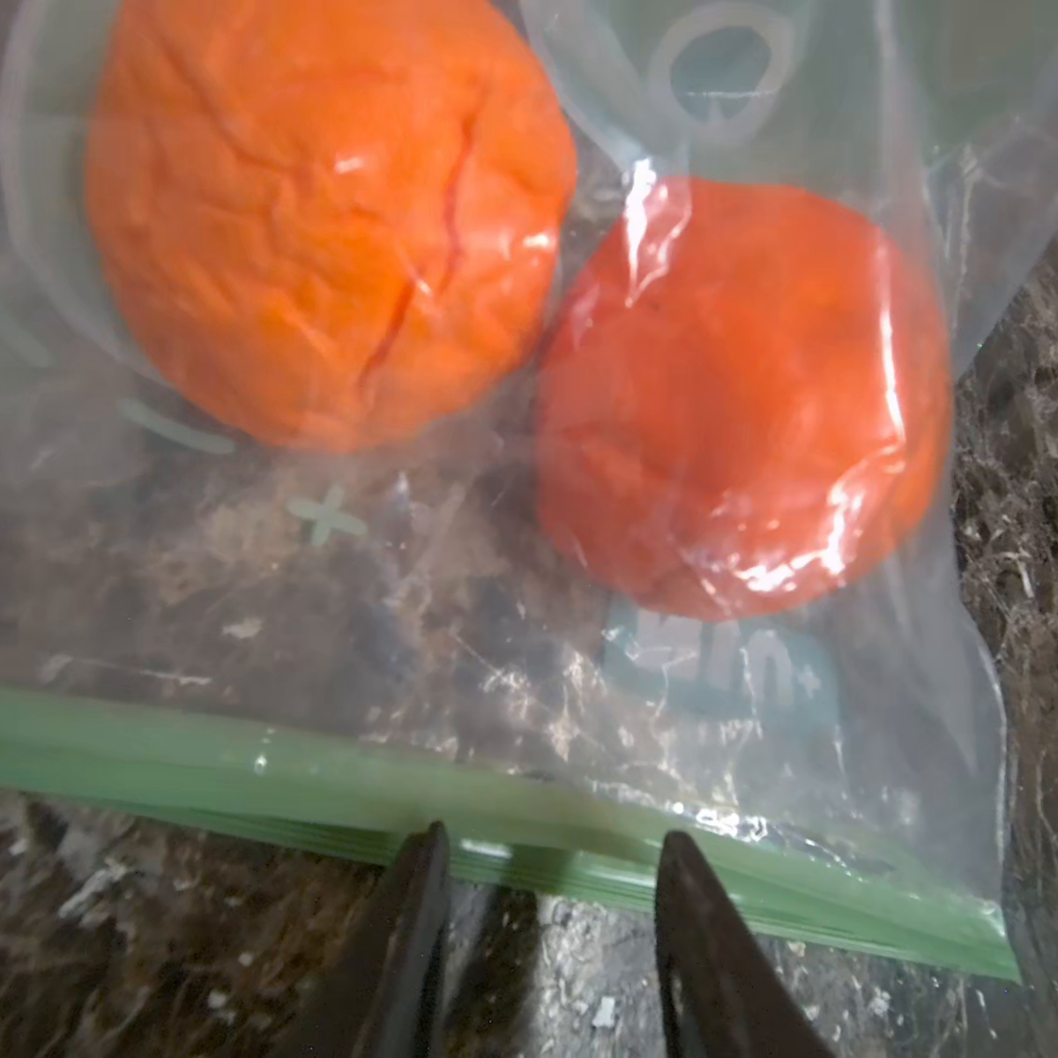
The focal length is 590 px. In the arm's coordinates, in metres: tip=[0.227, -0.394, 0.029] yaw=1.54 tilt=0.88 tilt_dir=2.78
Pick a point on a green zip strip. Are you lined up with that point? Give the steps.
Green zip strip: pixel (259, 759)
Going straight down, the gripper lands at: (518, 848)
Gap right in the image ~ -0.045 m
Gap up in the image ~ 0.016 m
Image right, in the arm's axes = (cos(yaw), sin(yaw)) = (cos(1.54), sin(1.54)) = (0.031, 1.000)
Image up, in the arm's axes = (-sin(yaw), cos(yaw)) = (-1.000, 0.031)
Move = gap right * image right + gap up * image up = -0.045 * (0.031, 1.000) + 0.016 * (-1.000, 0.031) = (-0.017, -0.045) m
Goal = tip + move = (0.227, -0.394) + (-0.017, -0.045) = (0.210, -0.439) m
Length of the move = sqrt((-0.017)**2 + (-0.045)**2) = 0.048 m
Lined up (within 0.02 m)? 0.048 >= 0.02, so no
